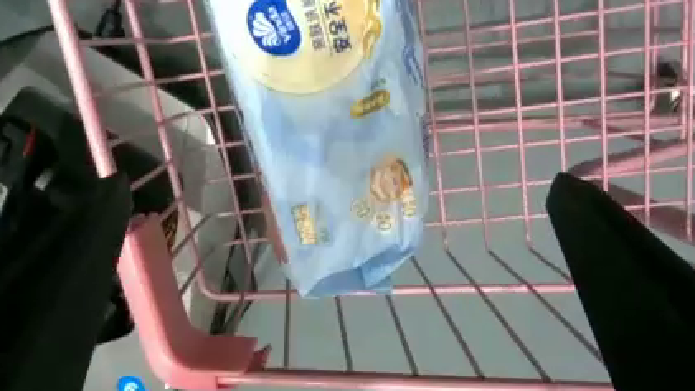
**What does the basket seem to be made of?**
It seems to be made of pink-coated metal wire with some pink plastic parts.

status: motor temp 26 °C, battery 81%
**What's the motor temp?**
26 °C

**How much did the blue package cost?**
Can't tell from the photo.

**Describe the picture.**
A light blue plastic package with a yellowish label is in a pink wire basket, with two black gripper fingers at the sides of the view.

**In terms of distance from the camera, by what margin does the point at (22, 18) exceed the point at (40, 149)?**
Estimated 15.2 cm.

